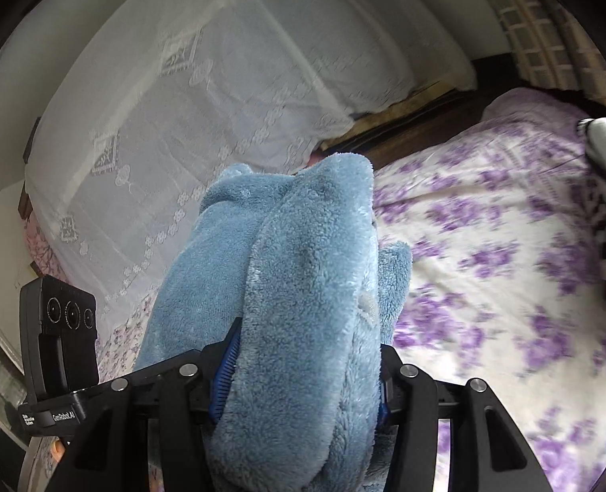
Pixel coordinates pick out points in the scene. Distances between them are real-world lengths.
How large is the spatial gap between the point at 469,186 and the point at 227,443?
0.346 metres

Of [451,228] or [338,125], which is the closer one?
[451,228]

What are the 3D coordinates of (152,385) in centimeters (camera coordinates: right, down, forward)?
(-5.4, 5.0, 6.6)

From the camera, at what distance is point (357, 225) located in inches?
3.84

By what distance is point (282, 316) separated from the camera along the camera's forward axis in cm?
8.0

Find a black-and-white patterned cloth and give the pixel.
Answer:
(601, 189)

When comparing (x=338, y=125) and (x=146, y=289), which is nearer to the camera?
(x=338, y=125)

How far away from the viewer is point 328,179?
0.116 metres

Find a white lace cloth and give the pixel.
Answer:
(203, 110)

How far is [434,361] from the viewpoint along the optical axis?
0.146 m

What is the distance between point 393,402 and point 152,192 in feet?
2.833

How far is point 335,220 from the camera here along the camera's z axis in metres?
0.099

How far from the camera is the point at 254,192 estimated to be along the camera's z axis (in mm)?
161

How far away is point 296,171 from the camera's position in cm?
64.2

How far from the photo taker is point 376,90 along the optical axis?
506 millimetres

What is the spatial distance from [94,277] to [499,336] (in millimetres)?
1295

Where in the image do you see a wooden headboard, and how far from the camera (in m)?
(410, 126), 0.554 m

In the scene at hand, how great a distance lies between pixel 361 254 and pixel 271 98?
601mm

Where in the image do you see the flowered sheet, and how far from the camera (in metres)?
(498, 269), 0.166 metres

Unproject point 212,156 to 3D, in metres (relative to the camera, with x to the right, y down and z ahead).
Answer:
(-0.263, -0.266, 0.651)

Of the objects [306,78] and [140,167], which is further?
[140,167]
